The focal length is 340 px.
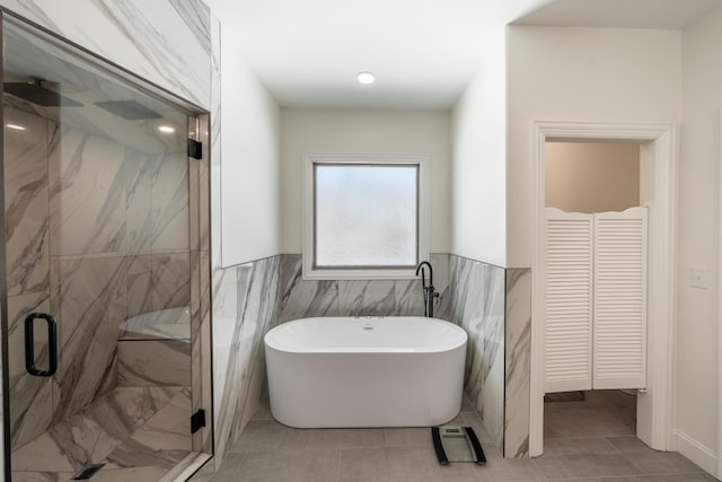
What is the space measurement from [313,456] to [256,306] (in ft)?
3.66

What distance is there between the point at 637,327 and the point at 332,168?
279cm

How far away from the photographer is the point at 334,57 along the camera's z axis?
243 centimetres

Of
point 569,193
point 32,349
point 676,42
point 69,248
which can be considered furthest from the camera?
point 569,193

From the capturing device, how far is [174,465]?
6.29 feet

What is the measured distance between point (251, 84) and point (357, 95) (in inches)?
37.2

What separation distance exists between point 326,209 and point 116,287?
79.1 inches

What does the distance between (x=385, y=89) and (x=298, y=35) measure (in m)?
0.99

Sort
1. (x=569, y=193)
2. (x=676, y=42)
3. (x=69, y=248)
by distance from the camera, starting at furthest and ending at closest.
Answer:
(x=569, y=193), (x=676, y=42), (x=69, y=248)

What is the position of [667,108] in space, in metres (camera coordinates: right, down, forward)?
(1.91, -0.82, 2.12)

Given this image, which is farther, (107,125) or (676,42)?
(676,42)

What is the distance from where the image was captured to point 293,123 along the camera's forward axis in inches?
133

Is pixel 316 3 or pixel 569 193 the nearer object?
pixel 316 3

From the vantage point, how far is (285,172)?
3402 millimetres

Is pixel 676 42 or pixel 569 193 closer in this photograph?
pixel 676 42

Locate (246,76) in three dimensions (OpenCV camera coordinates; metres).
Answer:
(-0.85, -1.22, 2.51)

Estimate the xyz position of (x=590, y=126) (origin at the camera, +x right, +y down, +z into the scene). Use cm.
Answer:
(142, -71, 210)

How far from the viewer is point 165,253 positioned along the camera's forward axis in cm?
196

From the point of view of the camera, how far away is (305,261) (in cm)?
339

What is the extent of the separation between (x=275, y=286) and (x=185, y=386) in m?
1.31

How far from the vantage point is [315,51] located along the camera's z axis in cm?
236

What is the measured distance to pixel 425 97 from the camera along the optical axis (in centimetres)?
311

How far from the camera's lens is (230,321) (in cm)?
221
